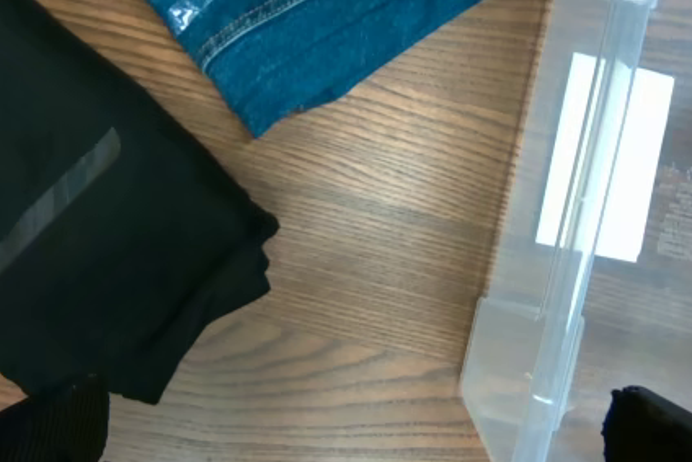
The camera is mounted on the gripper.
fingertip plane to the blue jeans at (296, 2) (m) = 0.230
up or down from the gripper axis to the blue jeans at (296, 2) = up
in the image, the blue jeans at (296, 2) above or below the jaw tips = above
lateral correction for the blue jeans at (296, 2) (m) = left by 0.034
